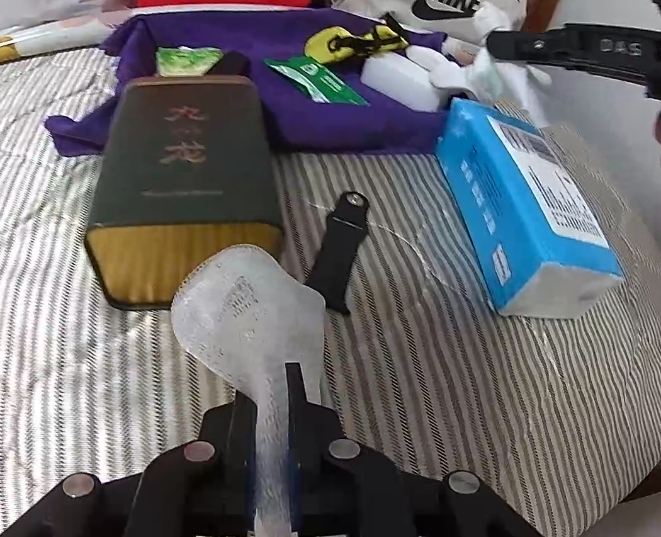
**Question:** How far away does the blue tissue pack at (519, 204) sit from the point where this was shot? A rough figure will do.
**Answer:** 8 inches

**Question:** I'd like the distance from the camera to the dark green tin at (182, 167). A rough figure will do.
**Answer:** 6 inches

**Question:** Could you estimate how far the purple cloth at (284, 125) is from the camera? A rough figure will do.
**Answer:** 10 inches

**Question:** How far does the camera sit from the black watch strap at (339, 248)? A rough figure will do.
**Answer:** 9 inches

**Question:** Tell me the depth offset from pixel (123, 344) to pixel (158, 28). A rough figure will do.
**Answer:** 6 inches

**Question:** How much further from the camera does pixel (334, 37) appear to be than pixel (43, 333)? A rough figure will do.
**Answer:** 7 inches

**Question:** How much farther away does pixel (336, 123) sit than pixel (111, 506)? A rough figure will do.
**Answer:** 8 inches

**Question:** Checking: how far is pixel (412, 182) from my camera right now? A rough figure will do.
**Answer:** 11 inches

